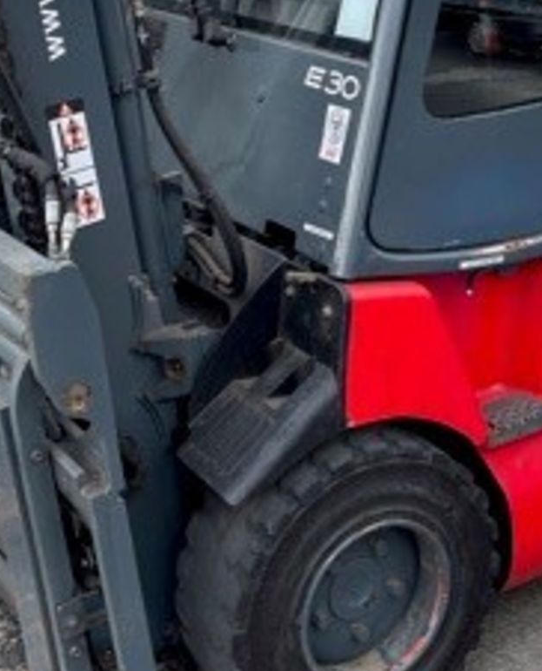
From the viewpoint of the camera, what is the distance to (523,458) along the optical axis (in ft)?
9.07

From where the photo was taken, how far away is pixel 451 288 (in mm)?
2606

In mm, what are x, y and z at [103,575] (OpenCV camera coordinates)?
(-262, 374, 2358)

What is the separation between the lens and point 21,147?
7.76 feet

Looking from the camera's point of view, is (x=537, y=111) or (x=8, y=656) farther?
(x=8, y=656)

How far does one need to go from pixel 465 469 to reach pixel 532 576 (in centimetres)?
36

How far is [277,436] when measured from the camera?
7.99ft

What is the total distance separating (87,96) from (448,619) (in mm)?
1192

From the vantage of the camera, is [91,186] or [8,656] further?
[8,656]

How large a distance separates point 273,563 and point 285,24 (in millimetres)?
987

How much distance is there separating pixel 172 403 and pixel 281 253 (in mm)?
331

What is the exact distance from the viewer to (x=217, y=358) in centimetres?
261

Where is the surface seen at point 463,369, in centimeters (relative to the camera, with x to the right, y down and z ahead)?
(35, 6, 264)

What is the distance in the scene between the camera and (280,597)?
252 centimetres

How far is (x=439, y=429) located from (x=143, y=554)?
58 centimetres

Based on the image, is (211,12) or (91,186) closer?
(91,186)

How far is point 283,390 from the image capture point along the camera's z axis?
251cm

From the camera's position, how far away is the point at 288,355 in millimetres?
2554

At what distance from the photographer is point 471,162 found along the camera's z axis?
252 centimetres

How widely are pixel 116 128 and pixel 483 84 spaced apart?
68cm

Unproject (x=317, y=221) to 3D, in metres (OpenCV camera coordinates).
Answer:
(0.08, -0.20, 2.51)
